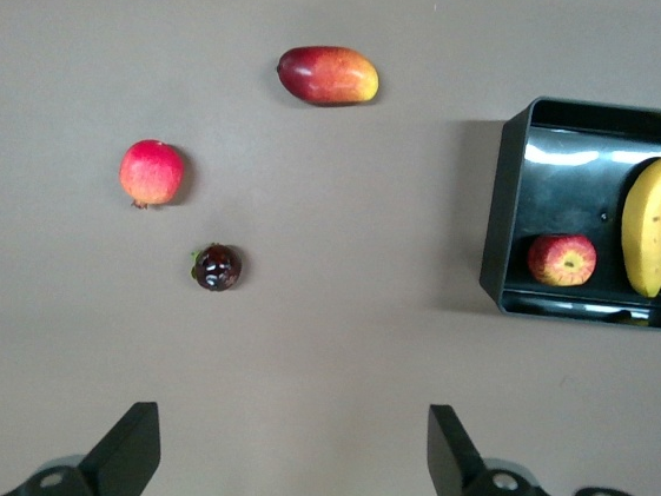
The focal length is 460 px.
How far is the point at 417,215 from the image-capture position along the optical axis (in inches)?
24.05

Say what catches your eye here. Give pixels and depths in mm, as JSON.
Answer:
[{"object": "box", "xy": [507, 205], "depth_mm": 538}, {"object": "apple", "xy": [563, 259], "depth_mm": 551}]

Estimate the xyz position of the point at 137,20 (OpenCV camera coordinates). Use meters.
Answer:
(-0.246, -0.290, 0.577)

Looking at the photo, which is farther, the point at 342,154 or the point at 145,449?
the point at 342,154

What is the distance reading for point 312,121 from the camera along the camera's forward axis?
0.594 metres

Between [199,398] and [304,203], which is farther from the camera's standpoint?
[199,398]

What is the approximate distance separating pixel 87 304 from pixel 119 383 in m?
0.123

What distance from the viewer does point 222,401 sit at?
64.9 centimetres

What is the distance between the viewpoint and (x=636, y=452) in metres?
0.656

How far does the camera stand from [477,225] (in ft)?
2.012

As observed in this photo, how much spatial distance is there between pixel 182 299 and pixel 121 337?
0.105 metres

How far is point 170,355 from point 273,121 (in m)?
0.354

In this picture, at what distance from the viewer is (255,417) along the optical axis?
652mm

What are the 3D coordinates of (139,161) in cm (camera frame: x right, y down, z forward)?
(-22.5, -10.2, 53.5)

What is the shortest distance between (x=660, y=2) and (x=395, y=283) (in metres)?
0.476

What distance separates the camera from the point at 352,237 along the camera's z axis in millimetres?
614

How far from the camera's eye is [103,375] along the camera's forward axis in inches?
25.40

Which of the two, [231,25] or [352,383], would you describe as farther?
[352,383]
